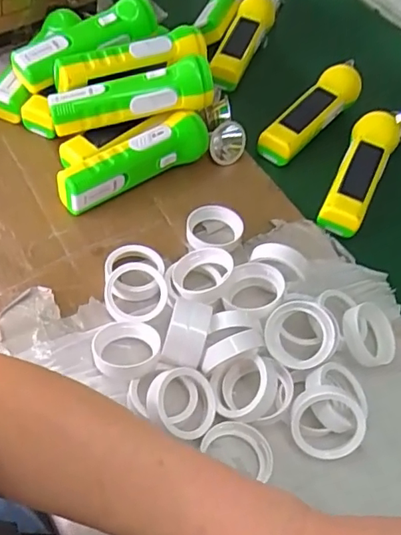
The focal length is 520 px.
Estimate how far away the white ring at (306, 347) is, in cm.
41.7
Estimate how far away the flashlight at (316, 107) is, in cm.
57.8
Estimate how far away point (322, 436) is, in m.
0.380
